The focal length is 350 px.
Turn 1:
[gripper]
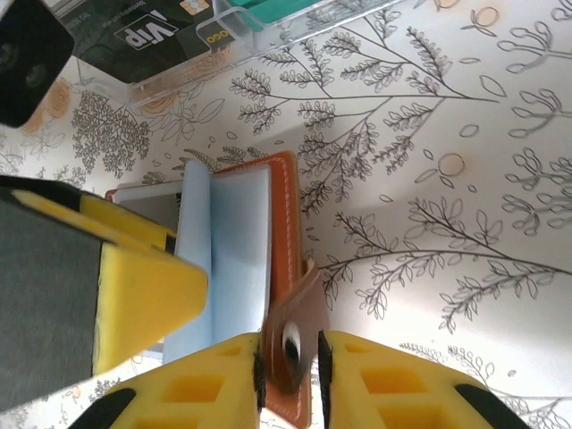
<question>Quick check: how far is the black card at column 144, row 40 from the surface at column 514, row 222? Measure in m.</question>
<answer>roughly 0.187m</answer>
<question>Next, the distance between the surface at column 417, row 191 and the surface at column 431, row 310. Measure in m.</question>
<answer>roughly 0.047m</answer>
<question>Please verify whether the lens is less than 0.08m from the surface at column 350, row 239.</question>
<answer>no</answer>
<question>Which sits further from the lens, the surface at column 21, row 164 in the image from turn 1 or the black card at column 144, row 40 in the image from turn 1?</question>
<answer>the surface at column 21, row 164 in the image from turn 1</answer>
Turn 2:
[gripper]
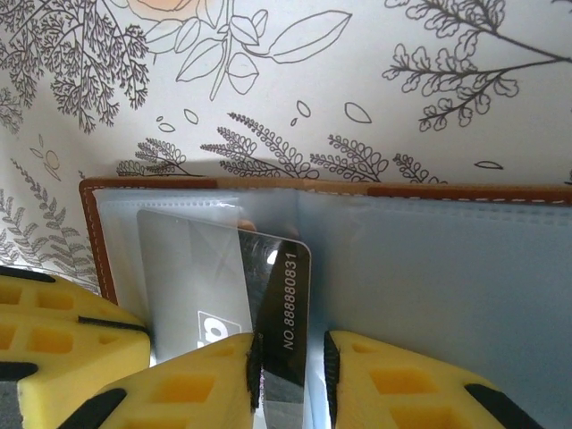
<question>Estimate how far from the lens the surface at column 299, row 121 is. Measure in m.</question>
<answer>roughly 0.085m</answer>
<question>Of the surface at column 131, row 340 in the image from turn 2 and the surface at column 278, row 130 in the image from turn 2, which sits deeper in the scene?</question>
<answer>the surface at column 131, row 340 in the image from turn 2</answer>
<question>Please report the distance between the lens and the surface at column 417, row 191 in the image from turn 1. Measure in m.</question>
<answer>roughly 0.139m</answer>
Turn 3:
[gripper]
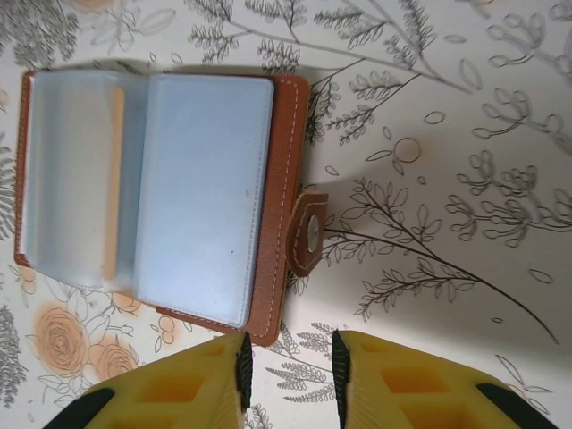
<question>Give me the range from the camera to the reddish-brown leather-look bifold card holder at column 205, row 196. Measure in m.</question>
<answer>roughly 0.139m</answer>
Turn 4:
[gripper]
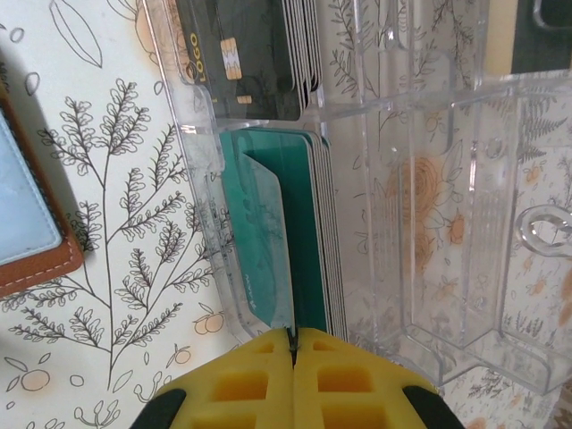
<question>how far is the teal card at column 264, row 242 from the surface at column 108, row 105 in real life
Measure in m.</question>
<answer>roughly 0.070m</answer>
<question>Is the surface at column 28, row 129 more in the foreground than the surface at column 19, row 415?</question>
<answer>yes</answer>
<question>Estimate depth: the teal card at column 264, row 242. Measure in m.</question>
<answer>roughly 0.123m</answer>
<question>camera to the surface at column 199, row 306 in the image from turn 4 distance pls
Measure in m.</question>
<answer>roughly 0.155m</answer>
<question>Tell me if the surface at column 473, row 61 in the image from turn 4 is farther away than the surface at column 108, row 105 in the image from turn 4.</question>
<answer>yes</answer>
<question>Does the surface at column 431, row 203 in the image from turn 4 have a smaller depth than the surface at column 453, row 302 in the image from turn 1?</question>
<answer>no</answer>
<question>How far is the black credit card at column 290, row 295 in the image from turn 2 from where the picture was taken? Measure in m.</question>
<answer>roughly 0.087m</answer>
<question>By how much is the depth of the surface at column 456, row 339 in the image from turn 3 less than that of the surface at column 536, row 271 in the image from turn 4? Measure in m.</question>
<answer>0.178m</answer>
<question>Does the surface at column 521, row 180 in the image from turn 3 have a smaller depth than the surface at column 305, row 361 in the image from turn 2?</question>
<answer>no</answer>
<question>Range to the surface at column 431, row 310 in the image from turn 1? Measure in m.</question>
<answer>roughly 0.137m</answer>
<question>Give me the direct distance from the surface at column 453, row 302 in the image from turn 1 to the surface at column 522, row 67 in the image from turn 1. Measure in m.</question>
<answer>roughly 0.089m</answer>
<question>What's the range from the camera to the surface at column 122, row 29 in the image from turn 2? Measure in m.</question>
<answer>roughly 0.101m</answer>
